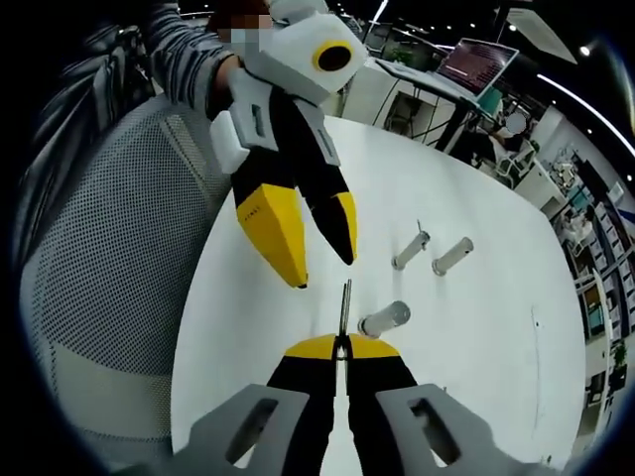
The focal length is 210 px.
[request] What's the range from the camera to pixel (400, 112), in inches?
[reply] about 81.3in
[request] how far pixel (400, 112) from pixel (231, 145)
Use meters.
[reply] about 2.644m
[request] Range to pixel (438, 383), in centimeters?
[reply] about 17.6cm
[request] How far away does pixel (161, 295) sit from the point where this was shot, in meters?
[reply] about 0.169m
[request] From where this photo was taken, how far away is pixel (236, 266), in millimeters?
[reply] about 208mm
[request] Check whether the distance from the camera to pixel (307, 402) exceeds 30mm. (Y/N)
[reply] Y
